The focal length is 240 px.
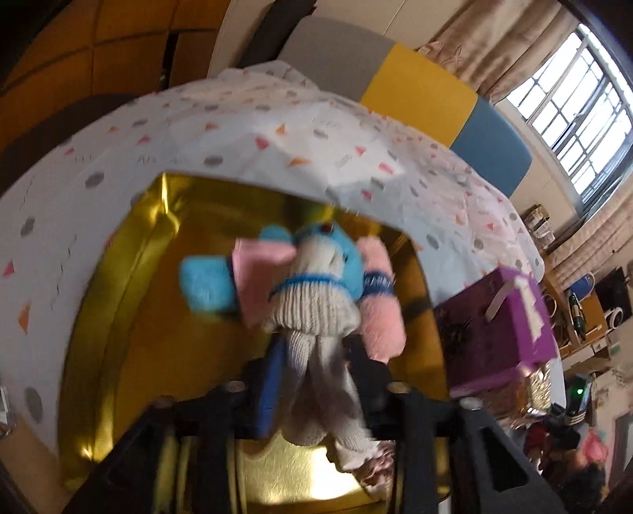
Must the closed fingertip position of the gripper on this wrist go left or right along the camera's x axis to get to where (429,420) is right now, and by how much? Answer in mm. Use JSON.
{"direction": "right", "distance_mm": 34}

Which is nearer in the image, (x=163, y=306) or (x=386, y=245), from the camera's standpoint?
(x=163, y=306)

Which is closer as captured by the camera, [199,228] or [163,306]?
[163,306]

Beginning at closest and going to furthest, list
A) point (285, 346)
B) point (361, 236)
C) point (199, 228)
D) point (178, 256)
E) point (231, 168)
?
point (285, 346)
point (178, 256)
point (199, 228)
point (361, 236)
point (231, 168)

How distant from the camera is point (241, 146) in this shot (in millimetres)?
323

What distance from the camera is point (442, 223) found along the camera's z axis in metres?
0.47

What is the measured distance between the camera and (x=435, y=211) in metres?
0.49

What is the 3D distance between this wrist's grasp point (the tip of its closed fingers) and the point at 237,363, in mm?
80

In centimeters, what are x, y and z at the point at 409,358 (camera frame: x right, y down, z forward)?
(9.4, 8.1, 21.8)

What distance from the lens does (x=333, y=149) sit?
390 millimetres

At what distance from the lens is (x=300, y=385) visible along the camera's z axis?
9.9 cm

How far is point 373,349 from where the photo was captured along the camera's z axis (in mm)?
188

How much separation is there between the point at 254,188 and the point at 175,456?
221 mm

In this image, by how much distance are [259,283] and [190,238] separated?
100 millimetres

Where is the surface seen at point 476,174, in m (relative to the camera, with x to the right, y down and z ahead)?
(0.583, -0.365, 0.673)

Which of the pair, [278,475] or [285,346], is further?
[278,475]

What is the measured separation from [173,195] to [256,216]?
0.09m

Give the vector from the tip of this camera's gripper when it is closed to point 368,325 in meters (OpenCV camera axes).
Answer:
(0.045, 0.006, 0.065)

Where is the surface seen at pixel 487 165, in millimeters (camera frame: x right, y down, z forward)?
(700, -450, 721)

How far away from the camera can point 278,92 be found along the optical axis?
51.5 centimetres

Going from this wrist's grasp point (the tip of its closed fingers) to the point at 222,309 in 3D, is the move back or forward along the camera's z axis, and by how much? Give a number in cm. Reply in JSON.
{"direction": "forward", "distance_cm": 4.8}

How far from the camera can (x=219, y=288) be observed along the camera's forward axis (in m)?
0.17

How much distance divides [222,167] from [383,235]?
0.23 m

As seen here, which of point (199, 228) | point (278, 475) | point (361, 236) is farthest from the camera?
point (361, 236)

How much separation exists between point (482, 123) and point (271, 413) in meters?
1.08

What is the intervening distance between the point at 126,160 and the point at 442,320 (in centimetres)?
45.7

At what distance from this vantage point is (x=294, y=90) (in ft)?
1.83
